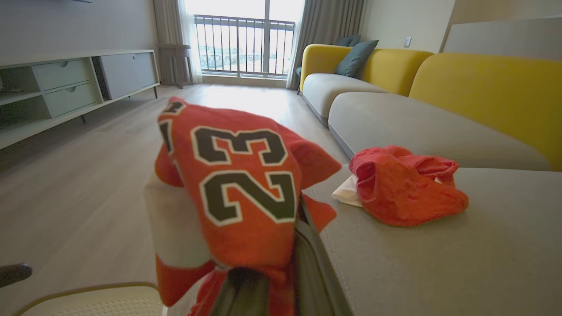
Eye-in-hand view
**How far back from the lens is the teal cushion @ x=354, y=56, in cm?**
Roughly 237.2 cm from the viewpoint.

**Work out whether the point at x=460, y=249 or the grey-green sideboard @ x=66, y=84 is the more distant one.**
The farther one is the grey-green sideboard @ x=66, y=84.

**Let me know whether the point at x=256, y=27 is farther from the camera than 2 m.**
Yes

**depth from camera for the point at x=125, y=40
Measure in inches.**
92.2 in.

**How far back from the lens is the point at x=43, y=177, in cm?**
The depth is 102.2 cm.

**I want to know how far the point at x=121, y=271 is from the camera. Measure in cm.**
Depth: 63.4 cm.

